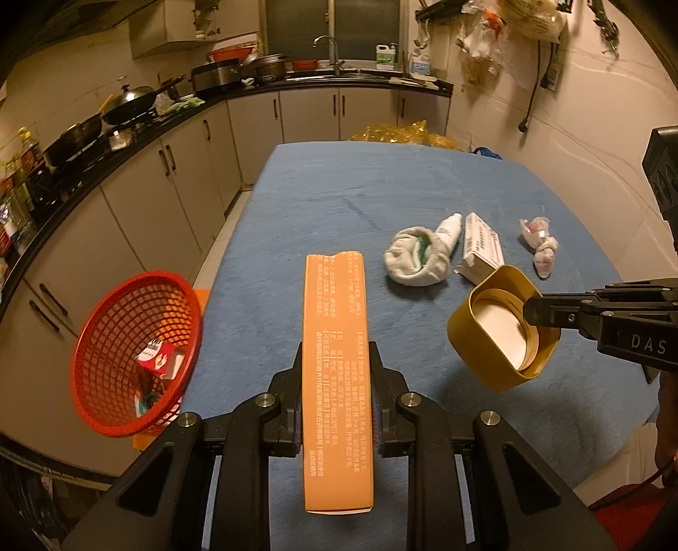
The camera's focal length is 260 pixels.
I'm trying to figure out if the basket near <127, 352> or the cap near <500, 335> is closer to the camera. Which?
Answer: That would be the cap.
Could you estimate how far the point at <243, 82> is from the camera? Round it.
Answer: The camera is 144 cm from the point at <243, 82>.
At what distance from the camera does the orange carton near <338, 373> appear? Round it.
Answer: Roughly 9 cm.
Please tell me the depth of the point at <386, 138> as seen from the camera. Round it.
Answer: I'd say 84 cm.
